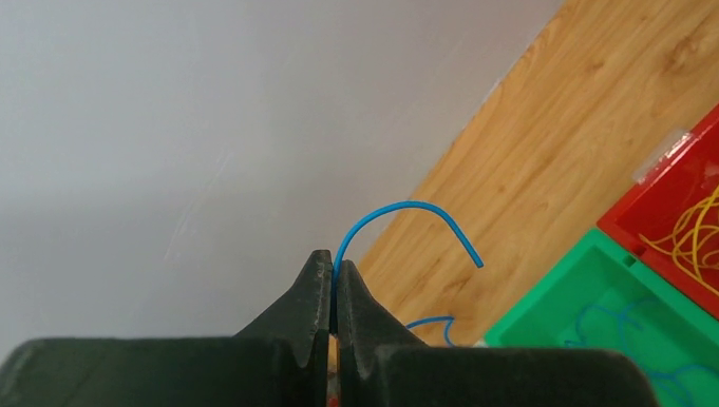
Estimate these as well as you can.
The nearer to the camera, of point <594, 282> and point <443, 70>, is point <594, 282>.
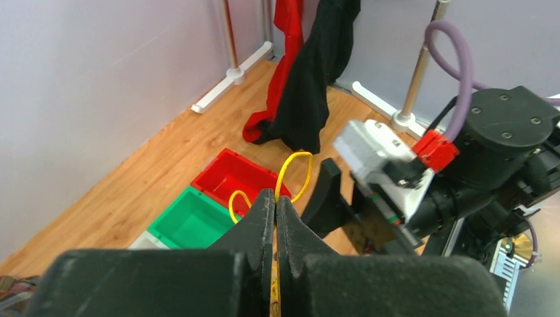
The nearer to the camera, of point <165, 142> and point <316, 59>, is point <316, 59>.
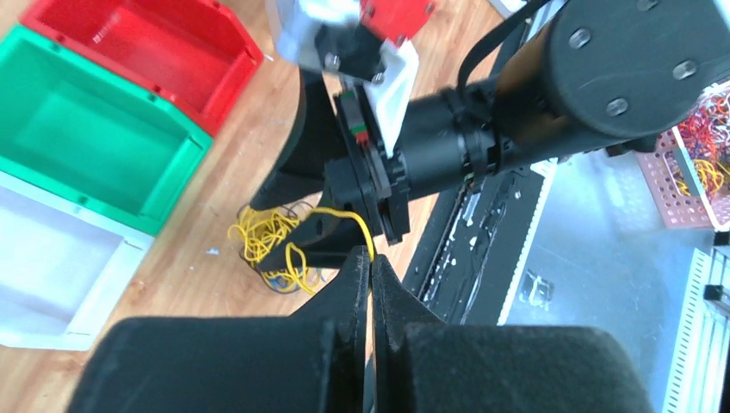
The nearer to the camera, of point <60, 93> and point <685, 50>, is point <685, 50>.
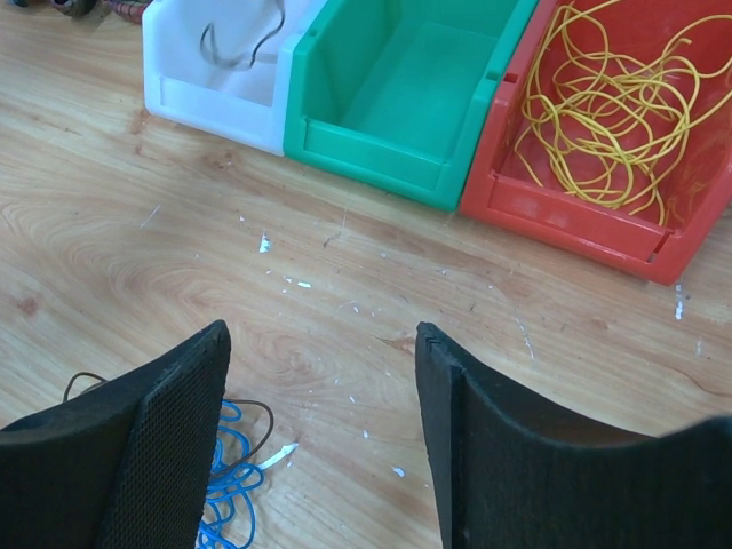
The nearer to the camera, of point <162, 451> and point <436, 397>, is point <162, 451>.
